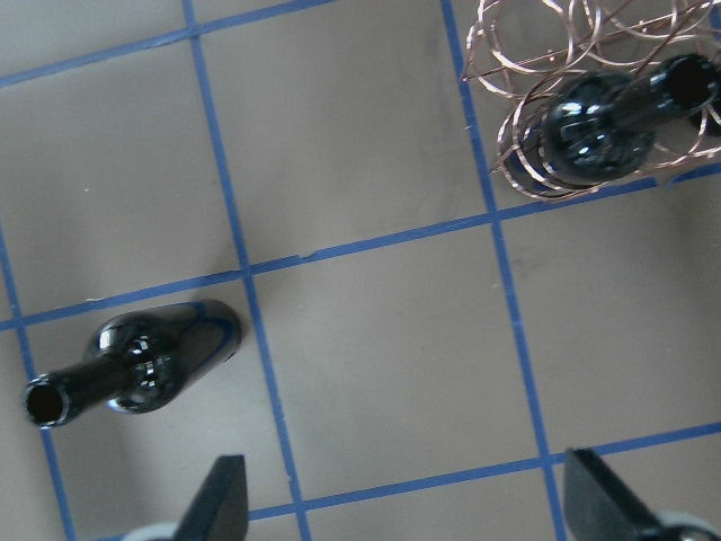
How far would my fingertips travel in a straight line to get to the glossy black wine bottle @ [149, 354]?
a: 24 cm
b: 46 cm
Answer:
a
